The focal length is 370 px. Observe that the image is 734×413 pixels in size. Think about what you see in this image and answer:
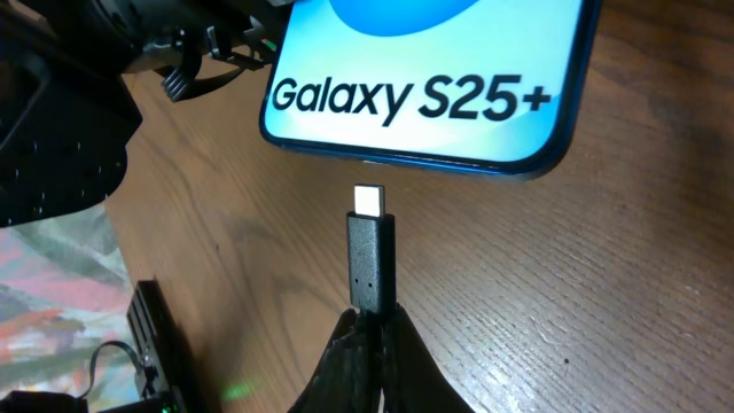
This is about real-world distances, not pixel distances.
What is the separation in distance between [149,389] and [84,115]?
0.380 metres

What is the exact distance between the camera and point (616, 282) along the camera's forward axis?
159 mm

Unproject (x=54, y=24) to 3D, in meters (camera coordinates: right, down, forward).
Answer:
(-0.113, -0.066, 0.135)

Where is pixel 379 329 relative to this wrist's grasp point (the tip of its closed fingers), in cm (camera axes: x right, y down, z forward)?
(0.4, -0.6, -0.9)

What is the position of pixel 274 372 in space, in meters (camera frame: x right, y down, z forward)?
(-0.075, 0.141, 0.313)

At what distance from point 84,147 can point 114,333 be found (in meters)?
1.046

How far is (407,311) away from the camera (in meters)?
0.229

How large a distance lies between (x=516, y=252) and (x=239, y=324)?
0.903 feet

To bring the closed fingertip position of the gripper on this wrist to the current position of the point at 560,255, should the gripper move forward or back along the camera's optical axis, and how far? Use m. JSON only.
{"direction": "forward", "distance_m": 0.080}

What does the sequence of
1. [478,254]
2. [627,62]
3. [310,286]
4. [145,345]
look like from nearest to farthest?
[627,62] → [478,254] → [310,286] → [145,345]

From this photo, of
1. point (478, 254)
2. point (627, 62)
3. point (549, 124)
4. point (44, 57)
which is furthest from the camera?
point (478, 254)

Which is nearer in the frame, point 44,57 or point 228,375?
point 44,57

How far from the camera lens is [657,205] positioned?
15.2 centimetres

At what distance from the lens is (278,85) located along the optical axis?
101 mm

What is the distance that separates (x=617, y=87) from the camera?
16.6 centimetres

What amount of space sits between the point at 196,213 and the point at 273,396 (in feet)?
0.777

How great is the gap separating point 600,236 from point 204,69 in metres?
0.469

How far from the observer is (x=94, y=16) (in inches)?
5.12

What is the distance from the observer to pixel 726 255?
137mm

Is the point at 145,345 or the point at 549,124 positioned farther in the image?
the point at 145,345

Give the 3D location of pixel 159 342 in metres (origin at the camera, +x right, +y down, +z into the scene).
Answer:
(-0.239, 0.161, 0.433)

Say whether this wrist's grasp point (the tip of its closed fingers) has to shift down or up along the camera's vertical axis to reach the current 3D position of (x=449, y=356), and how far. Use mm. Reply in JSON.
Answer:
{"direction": "down", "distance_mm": 50}

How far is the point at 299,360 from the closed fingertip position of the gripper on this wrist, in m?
0.222

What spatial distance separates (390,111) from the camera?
0.079m

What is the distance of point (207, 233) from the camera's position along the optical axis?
421 millimetres

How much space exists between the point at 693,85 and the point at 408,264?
15.9cm
